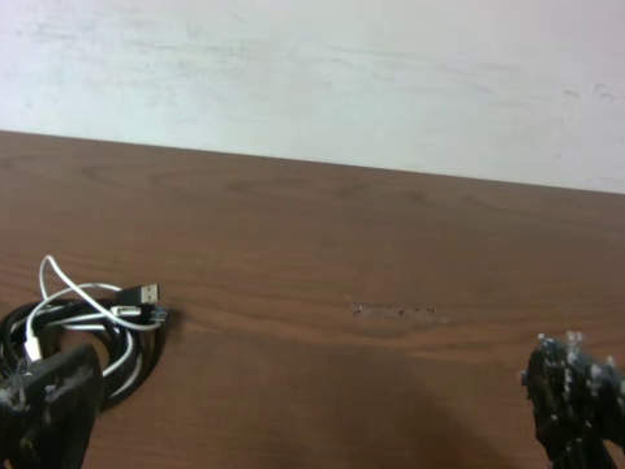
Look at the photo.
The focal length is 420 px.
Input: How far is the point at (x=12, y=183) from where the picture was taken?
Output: 48.9 centimeters
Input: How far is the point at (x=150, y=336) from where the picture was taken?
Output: 29.3 centimeters
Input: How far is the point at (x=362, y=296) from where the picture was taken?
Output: 36.8 centimeters
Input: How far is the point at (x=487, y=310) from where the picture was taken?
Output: 36.6 centimeters
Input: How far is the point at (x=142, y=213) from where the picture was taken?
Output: 45.6 centimeters
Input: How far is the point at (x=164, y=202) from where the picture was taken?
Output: 47.5 centimeters
